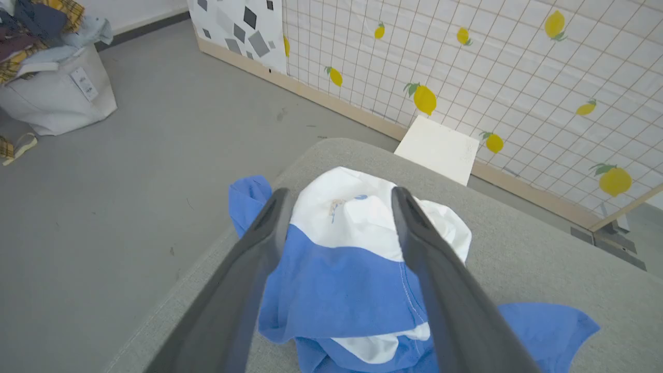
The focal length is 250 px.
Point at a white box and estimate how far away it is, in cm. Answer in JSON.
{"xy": [437, 147], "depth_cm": 77.5}
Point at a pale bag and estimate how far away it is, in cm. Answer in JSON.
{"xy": [57, 98], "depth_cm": 77.1}
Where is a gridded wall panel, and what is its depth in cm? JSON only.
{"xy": [517, 62], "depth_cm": 62.9}
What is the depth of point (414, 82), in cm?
80.2
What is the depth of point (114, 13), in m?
1.173
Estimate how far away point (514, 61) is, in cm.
63.1
